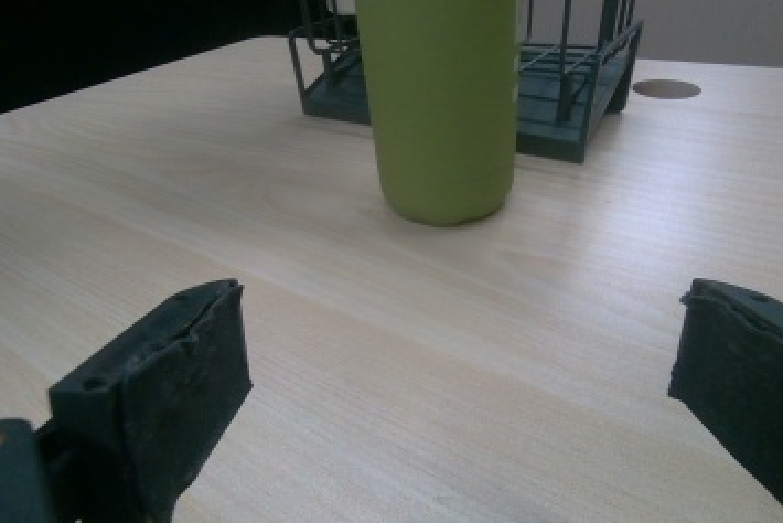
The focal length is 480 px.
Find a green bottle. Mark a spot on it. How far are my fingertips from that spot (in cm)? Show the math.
Where the fingertips would meet: at (451, 292), depth ~ 11.2 cm
Green bottle: at (440, 43), depth ~ 19.2 cm
Ahead = object depth - fingertip depth = 19.2 - 11.2 = 8.0 cm
Right of the fingertips ~ 0.2 cm
Down from the fingertips ~ -9.5 cm
Total distance = sqrt(ahead**2 + right**2 + down**2) = sqrt(8.0**2 + 0.2**2 + (-9.5)**2) = 12.4 cm
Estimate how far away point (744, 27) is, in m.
1.265
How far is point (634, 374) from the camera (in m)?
0.159
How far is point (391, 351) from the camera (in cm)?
17.5
